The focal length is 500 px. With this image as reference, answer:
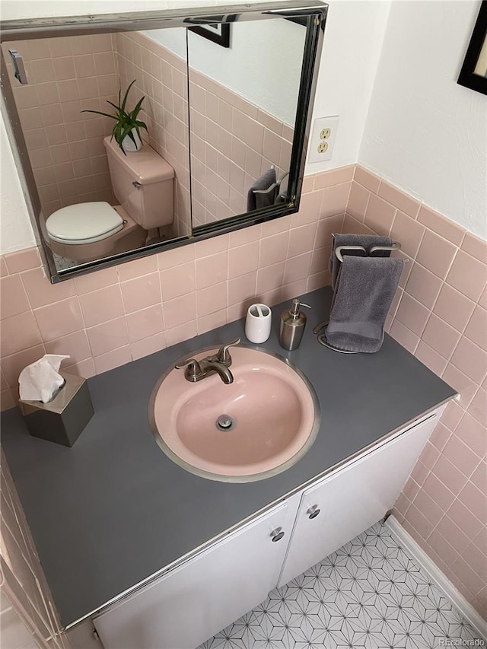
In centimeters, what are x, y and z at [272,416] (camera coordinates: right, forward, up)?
(8, 143, -26)

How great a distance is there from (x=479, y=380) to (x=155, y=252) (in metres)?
0.92

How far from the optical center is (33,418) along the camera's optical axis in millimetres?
1189

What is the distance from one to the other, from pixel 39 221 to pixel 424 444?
129 cm

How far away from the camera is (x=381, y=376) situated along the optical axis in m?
1.47

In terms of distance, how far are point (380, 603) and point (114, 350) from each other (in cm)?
132

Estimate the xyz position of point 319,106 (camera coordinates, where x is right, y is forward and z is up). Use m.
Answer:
(0.19, 1.28, 0.56)

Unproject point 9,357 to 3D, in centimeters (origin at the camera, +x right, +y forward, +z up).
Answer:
(-56, 120, -8)

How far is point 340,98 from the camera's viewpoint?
1.30m

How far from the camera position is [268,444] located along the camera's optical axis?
1373 mm

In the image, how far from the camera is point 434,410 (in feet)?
4.75

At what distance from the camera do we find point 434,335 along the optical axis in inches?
56.1

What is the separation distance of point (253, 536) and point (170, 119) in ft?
3.32

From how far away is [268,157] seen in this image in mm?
1311

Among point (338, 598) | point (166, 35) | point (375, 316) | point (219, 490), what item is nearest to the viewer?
point (166, 35)

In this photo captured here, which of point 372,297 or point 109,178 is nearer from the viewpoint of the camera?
point 109,178

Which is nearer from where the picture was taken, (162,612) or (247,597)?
(162,612)

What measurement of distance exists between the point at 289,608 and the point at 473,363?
3.58 ft

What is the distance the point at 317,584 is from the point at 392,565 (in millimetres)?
296

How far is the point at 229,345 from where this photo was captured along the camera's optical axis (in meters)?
1.37

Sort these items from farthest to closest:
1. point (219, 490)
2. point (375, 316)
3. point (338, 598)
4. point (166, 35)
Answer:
1. point (338, 598)
2. point (375, 316)
3. point (219, 490)
4. point (166, 35)

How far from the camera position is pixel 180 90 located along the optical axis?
43.0 inches

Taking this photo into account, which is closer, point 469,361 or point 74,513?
point 74,513
